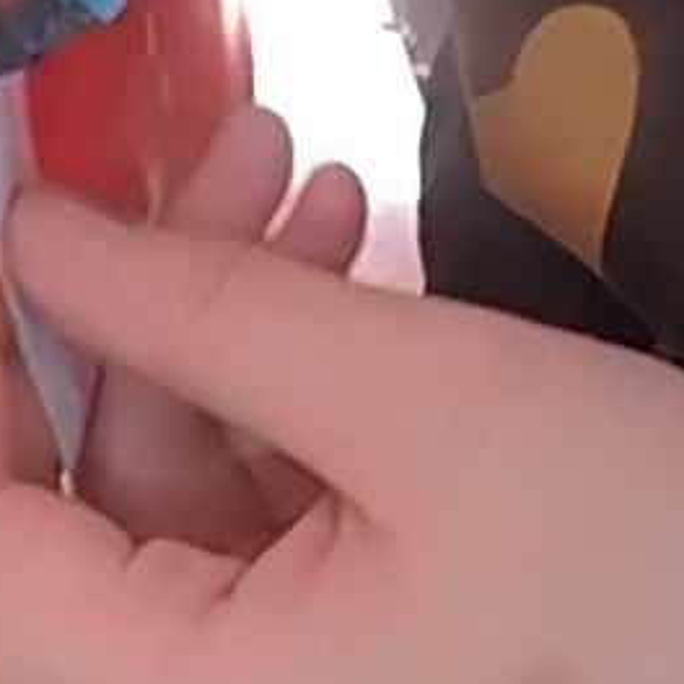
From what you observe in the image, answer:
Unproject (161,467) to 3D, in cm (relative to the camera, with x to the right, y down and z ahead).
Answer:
(-2.1, 1.5, 19.8)

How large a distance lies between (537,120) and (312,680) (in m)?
0.127

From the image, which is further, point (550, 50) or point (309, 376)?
point (550, 50)

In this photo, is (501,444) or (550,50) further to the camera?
(550,50)

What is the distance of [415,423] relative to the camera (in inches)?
6.60

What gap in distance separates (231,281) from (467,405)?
2.9 centimetres

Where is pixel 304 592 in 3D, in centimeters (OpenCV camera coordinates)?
(-0.3, 2.4, 16.2)

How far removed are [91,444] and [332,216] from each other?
0.039 m

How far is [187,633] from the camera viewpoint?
0.160m

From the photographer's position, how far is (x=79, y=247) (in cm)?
18.3

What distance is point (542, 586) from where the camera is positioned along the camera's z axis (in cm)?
16.0

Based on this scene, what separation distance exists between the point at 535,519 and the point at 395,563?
1.4cm

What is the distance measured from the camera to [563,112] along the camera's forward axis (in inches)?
9.98

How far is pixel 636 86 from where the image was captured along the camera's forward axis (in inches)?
9.57

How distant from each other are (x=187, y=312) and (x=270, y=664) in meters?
0.040

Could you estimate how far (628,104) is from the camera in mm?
243

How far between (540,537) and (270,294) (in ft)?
0.127

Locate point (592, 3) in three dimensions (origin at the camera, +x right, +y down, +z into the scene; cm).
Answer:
(4.0, -5.4, 25.9)

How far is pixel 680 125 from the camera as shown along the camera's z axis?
23.5 centimetres

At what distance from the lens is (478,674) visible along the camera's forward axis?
6.17 inches
